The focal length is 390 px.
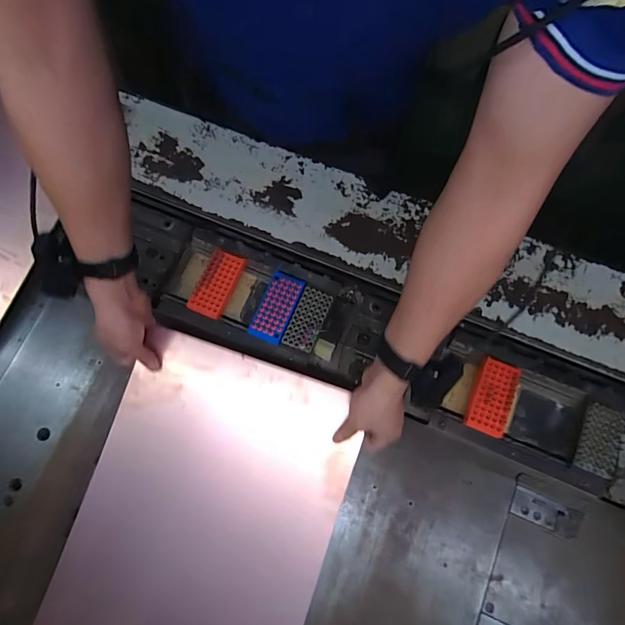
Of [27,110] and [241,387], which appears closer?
[27,110]

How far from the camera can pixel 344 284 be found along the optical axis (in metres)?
0.682

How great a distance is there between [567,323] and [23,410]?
845 millimetres

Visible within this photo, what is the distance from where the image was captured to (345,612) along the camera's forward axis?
53.3 centimetres

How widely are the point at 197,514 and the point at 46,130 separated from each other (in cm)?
52.8

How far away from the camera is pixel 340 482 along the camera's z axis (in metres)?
0.546

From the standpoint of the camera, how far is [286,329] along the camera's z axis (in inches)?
24.93

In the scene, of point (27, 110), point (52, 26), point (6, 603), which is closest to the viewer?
point (52, 26)

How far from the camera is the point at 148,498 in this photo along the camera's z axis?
580 millimetres

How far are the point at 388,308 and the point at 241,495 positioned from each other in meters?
0.364

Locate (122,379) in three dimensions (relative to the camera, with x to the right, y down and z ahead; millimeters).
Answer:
(-305, 107, 625)

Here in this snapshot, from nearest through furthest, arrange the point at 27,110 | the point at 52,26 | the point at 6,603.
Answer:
the point at 52,26
the point at 27,110
the point at 6,603

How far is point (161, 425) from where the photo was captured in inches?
22.79

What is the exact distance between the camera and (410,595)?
0.543m

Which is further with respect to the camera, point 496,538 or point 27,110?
point 496,538

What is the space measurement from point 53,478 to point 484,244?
67.2cm

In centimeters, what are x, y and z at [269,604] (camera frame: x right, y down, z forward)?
(-6.2, 41.2, 54.7)

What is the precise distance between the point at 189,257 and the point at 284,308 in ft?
0.676

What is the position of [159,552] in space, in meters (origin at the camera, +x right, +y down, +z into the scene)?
(-0.230, 0.360, 0.579)

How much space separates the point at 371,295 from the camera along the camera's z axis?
657 millimetres

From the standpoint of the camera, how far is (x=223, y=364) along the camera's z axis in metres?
0.575

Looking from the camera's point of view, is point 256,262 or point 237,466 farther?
point 256,262

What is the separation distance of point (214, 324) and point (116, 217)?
25.8 centimetres
